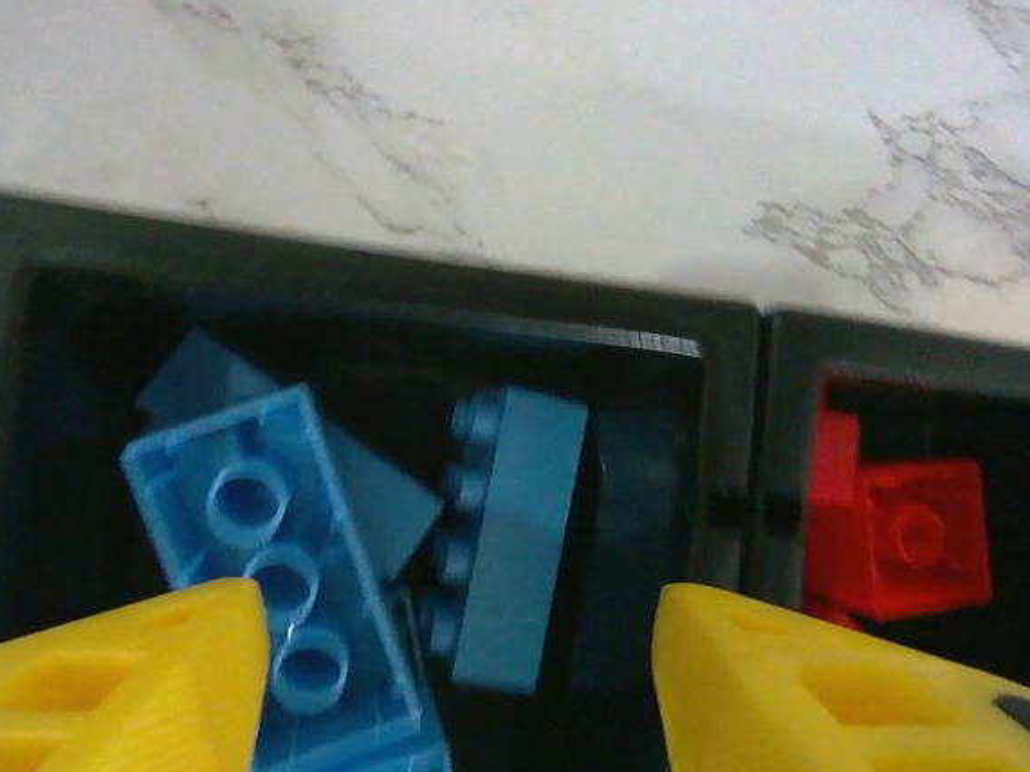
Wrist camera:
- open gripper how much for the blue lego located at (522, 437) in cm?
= 2.4
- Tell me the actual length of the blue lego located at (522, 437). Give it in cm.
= 6.3
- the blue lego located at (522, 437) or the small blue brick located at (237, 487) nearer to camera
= small blue brick
